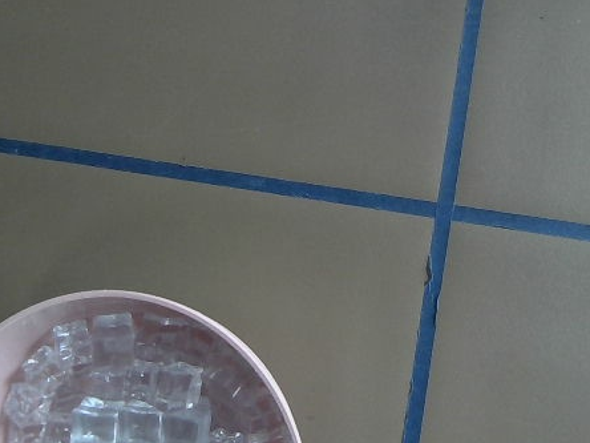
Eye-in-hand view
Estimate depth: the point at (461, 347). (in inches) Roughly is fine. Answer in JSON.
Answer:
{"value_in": 15}
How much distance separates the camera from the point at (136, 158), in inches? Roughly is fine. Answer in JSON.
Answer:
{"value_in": 16}
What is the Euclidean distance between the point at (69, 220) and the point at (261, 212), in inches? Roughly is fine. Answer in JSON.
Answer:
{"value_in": 5}
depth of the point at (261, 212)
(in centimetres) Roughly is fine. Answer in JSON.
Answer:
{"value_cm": 40}
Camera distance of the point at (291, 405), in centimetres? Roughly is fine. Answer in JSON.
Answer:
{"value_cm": 39}
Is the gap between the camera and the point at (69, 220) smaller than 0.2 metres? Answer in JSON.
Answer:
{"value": false}
